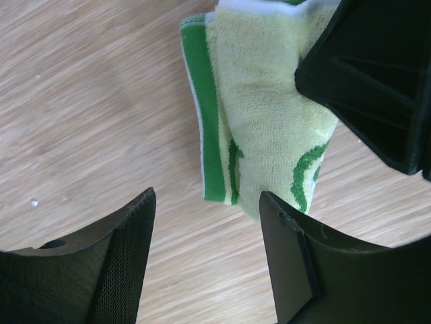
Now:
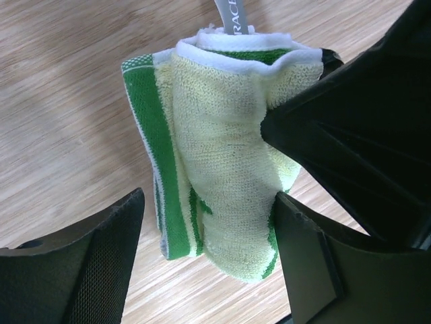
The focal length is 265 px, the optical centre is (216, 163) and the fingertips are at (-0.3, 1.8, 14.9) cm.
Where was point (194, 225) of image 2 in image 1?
[231, 173]
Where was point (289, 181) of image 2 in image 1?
[321, 132]
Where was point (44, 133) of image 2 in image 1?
[127, 83]
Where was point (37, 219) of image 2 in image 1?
[115, 154]
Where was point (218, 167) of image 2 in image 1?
[248, 110]
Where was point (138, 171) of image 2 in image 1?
[195, 122]
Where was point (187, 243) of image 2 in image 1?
[223, 187]
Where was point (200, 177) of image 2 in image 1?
[235, 121]
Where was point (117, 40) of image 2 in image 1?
[185, 8]
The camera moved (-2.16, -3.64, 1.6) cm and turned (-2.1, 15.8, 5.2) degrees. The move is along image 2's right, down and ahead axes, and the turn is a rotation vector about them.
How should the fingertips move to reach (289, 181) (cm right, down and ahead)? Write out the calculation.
Same point in image 1: (321, 132)
Lens distortion: small
With the camera's turn undone = (321, 132) rotated by (2.1, -15.8, -5.2) degrees = (240, 119)
Shift in y = 119 − 181 = -62 px
Pixels from centre = 119 − 163 = -44 px
Depth = (focal length × move down − pixels from centre × move ahead) / shift = (265 × (-3.64) − (-44) × 1.6) / (-62) = (-964.6 − (-70.4)) / (-62) = -894.2 / (-62) = 14.4 cm
Right of the camera = (x − centre x) × depth / focal length = (289 − 216) × 14.4 / 265 = 4.0 cm
Down from the camera = (y − centre y) × depth / focal length = (181 − 163) × 14.4 / 265 = 1.0 cm
Offset = (right, down, depth) − fingertips = (4.0, 1.0, 14.4) − (-0.3, 1.8, 14.9) = (4.3, -0.8, -0.5) cm
Would closing now pinch that exact spot? maybe
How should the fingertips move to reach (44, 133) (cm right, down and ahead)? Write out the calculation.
Same point in image 1: (127, 83)
Lens distortion: small
With the camera's turn undone = (127, 83) rotated by (2.1, -15.8, -5.2) degrees = (24, 72)
Shift in y = 72 − 133 = -61 px
Pixels from centre = 72 − 163 = -91 px
Depth = (focal length × move down − pixels from centre × move ahead) / shift = (265 × (-3.64) − (-91) × 1.6) / (-61) = (-964.6 − (-145.6)) / (-61) = -819 / (-61) = 13.4 cm
Right of the camera = (x − centre x) × depth / focal length = (44 − 216) × 13.4 / 265 = -8.7 cm
Down from the camera = (y − centre y) × depth / focal length = (133 − 163) × 13.4 / 265 = -1.5 cm
Offset = (right, down, depth) − fingertips = (-8.7, -1.5, 13.4) − (-0.3, 1.8, 14.9) = (-8.4, -3.3, -1.5) cm
Would closing now pinch that exact spot? no
